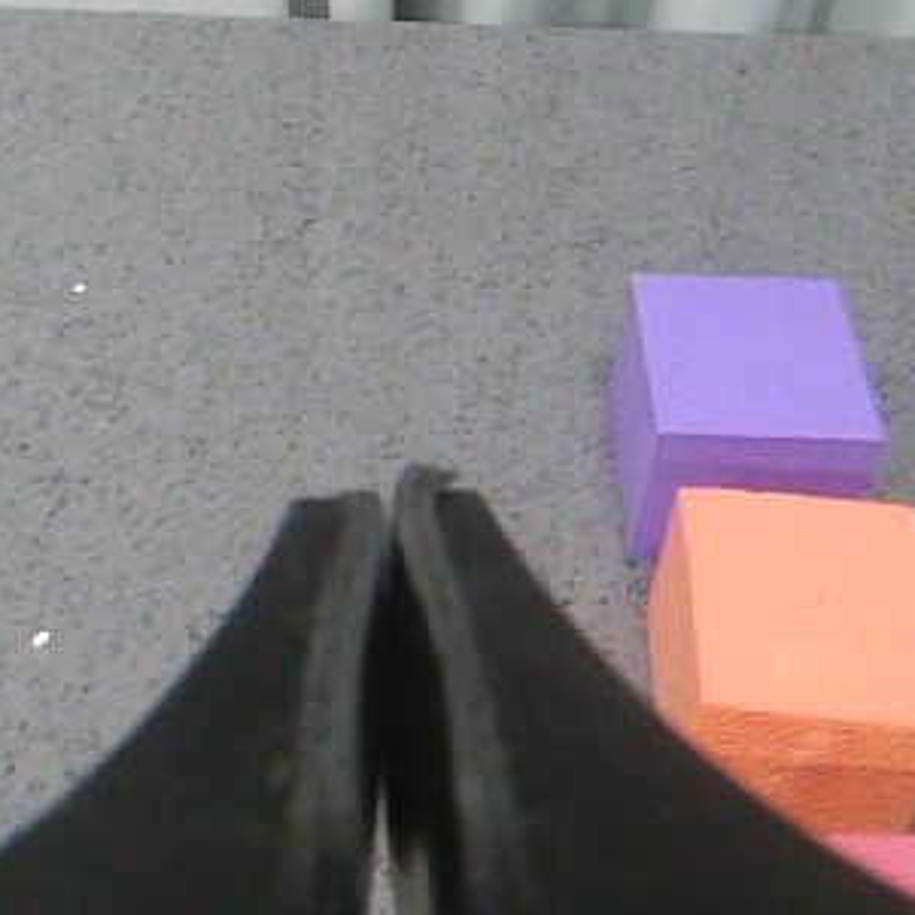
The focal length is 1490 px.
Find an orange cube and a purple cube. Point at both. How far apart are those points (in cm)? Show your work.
Orange cube: at (794, 624), depth ≈ 35.6 cm
Purple cube: at (740, 390), depth ≈ 40.9 cm
Gap across the image ≈ 5.0 cm
Depth gap = 40.9 - 35.6 = 5.3 cm
Total distance = sqrt(gap across the image^2 + depth gap^2) = sqrt(5.0^2 + 5.3^2) = 7.3 cm
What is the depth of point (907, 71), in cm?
61.3
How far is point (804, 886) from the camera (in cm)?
6.6
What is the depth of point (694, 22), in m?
0.642
